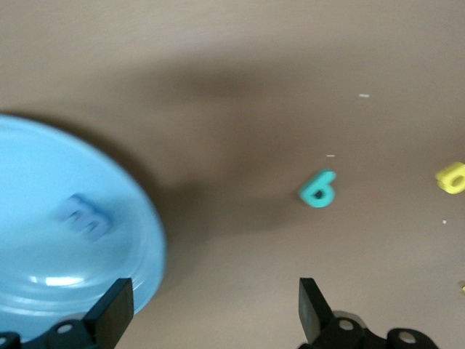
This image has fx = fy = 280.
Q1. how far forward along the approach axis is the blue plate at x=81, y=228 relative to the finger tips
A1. About 5.5 centimeters

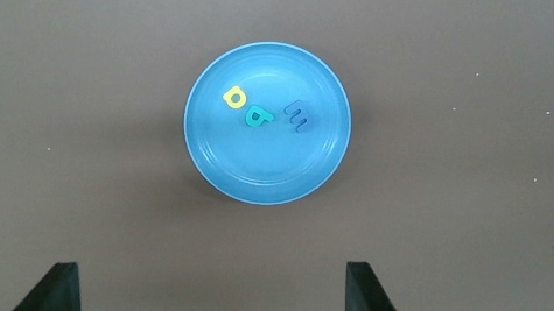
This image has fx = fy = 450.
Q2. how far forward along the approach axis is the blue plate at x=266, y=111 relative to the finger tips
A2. About 38.7 centimeters

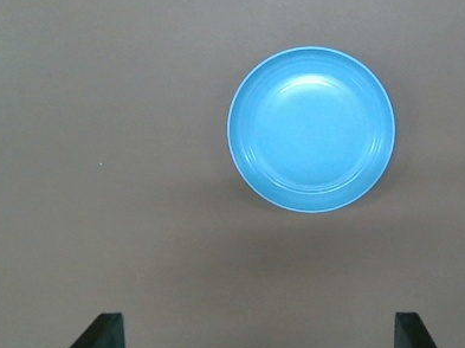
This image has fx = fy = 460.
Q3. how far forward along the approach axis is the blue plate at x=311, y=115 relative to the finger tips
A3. About 40.0 centimeters

